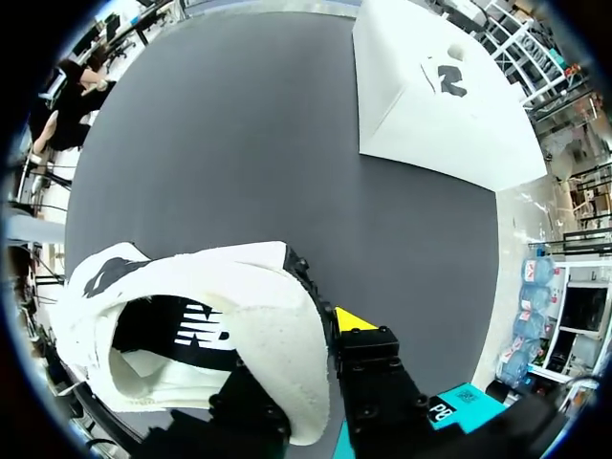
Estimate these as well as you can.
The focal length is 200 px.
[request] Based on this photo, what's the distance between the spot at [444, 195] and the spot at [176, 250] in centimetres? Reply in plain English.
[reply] The distance separating the spot at [444, 195] and the spot at [176, 250] is roughly 39.3 centimeters.
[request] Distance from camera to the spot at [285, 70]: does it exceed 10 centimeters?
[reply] yes
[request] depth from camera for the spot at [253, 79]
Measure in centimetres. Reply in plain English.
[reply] From the lens, the spot at [253, 79] is about 24.3 centimeters away.
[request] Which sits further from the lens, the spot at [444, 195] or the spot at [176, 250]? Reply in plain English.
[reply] Comparing the spot at [176, 250] with the spot at [444, 195], the object at greater depth is the spot at [444, 195].
